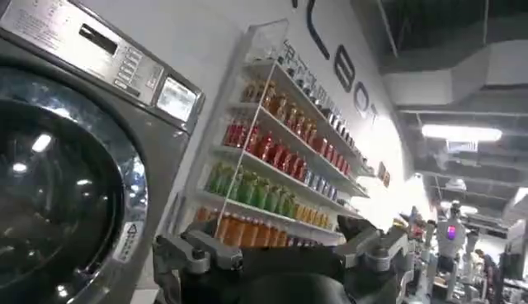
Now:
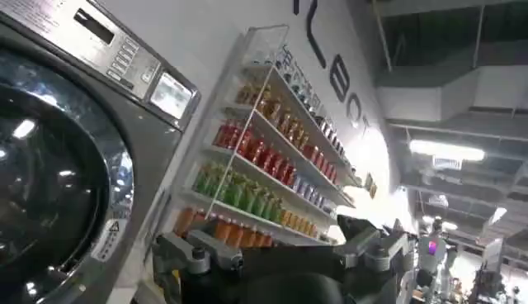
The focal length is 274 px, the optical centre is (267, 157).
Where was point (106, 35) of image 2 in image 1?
[109, 46]
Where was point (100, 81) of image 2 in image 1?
[107, 91]
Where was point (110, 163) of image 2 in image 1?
[123, 170]
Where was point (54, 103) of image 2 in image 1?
[67, 115]
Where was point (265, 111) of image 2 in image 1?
[270, 108]
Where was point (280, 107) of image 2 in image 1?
[285, 103]
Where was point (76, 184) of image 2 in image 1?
[93, 192]
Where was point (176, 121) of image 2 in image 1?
[183, 123]
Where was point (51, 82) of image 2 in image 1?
[62, 95]
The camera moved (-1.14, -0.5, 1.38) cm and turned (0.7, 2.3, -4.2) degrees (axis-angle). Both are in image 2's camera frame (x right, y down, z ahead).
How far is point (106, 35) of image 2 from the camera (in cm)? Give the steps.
Same point in image 1: (109, 46)
Lens distortion: small
Without the rotation = (109, 46) rotated by (-0.7, -2.3, 4.2) degrees = (104, 35)
Parallax in x = 104 - 106 = -2 px, too small to triangulate
Depth ≈ 56.9 cm
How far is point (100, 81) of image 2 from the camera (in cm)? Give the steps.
Same point in image 1: (107, 91)
Lens distortion: small
Without the rotation = (107, 91) rotated by (-0.7, -2.3, 4.2) degrees = (98, 81)
Parallax in x = 98 - 100 = -2 px, too small to triangulate
Depth ≈ 57.9 cm
